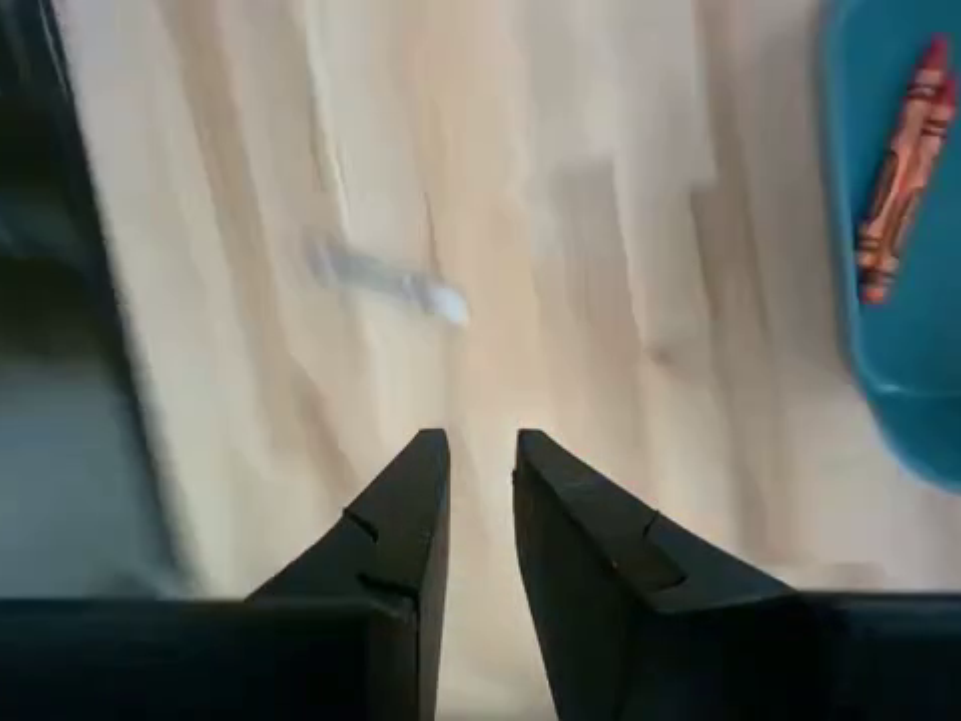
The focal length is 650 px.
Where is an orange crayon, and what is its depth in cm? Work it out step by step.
Pixel: (877, 281)
Edges: (869, 301), (957, 79)
Size in the image = √((957 − 869)² + (301 − 79)²) = 239 px
True size ≈ 9.1 cm
Distance = focal length × true size ÷ size in the image = 650 × 9.1 ÷ 239 = 24.7 cm
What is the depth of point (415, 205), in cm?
32.2
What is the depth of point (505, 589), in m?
0.35
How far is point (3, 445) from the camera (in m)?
0.42
